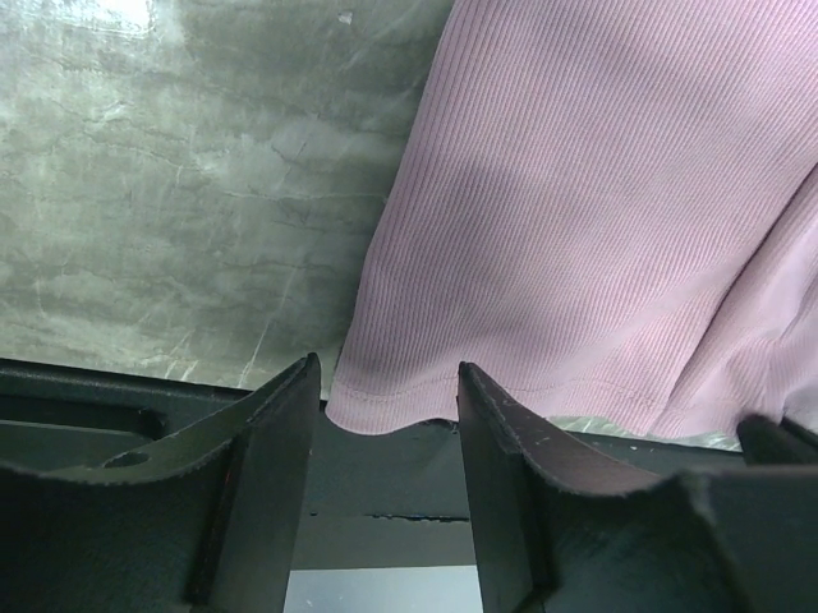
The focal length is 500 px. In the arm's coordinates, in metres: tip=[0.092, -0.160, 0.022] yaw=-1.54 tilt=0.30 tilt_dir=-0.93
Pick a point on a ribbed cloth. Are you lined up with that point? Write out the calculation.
Ribbed cloth: pixel (597, 233)
Where the gripper would land: (383, 355)
Offset right in the image ≈ 0.066 m
Offset up in the image ≈ 0.033 m
Image right, in the arm's axes = (cos(yaw), sin(yaw)) = (cos(-1.54), sin(-1.54)) = (0.031, -1.000)
Image up, in the arm's axes = (-sin(yaw), cos(yaw)) = (1.000, 0.031)
Move = offset right * image right + offset up * image up = 0.066 * (0.031, -1.000) + 0.033 * (1.000, 0.031) = (0.035, -0.065) m
Target = tip + move = (0.092, -0.160) + (0.035, -0.065) = (0.127, -0.225) m
Length of the move = sqrt(0.035^2 + (-0.065)^2) = 0.074 m
Lined up (within 0.02 m)? 0.074 >= 0.02, so no
